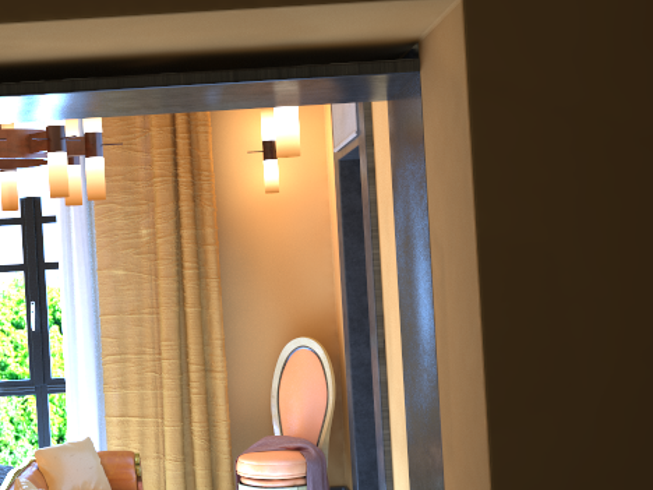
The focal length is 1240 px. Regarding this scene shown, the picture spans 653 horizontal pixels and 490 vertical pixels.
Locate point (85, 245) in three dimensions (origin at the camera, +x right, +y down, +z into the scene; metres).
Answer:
(-1.47, 0.00, 7.46)

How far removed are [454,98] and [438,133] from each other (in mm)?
215

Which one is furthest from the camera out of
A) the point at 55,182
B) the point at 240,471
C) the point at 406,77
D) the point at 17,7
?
the point at 240,471

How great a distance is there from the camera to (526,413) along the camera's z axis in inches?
117

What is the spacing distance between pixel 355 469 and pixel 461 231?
13.4ft

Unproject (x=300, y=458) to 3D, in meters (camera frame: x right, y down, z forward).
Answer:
(-0.15, 1.22, 7.07)

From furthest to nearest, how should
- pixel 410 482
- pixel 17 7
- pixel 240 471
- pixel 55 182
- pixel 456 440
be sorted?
pixel 240 471
pixel 55 182
pixel 410 482
pixel 456 440
pixel 17 7

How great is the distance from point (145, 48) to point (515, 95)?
1.00 meters

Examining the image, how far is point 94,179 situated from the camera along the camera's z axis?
5714mm

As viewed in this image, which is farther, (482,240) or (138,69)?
(138,69)

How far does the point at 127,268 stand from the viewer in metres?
7.49

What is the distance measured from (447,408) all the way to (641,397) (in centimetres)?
58

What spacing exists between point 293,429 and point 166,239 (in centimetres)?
138

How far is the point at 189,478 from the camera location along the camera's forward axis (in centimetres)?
751

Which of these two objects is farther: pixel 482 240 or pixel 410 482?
pixel 410 482

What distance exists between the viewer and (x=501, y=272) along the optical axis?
2983 millimetres

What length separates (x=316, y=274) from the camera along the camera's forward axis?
25.5 feet

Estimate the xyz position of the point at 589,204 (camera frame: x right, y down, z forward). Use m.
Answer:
(0.61, -0.09, 3.01)

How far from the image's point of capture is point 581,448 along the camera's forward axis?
2994mm

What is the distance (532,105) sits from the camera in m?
3.00

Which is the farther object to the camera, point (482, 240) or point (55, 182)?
point (55, 182)

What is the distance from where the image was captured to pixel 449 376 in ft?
11.0

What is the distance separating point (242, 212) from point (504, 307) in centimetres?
484
